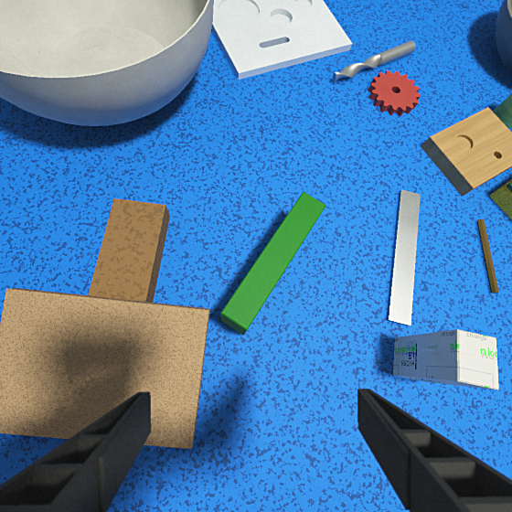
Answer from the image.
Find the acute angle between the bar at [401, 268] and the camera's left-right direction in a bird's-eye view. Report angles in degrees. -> About 77°.
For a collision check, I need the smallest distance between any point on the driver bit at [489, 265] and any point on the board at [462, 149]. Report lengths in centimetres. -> About 2.7cm.
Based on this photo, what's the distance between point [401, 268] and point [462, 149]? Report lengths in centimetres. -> About 13.9cm.
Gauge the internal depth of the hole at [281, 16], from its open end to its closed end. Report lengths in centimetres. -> About 0.6cm.
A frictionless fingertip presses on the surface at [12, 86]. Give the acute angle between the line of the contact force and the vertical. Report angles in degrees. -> About 88°.
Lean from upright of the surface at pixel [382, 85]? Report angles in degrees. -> About 90°.
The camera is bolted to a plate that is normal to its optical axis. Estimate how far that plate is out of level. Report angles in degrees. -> About 19°.
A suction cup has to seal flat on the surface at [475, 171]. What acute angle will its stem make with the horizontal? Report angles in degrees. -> About 90°.
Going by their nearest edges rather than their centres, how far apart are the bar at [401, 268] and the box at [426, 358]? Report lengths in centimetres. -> About 1.2cm.
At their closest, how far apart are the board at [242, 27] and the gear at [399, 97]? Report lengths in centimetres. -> About 4.7cm.
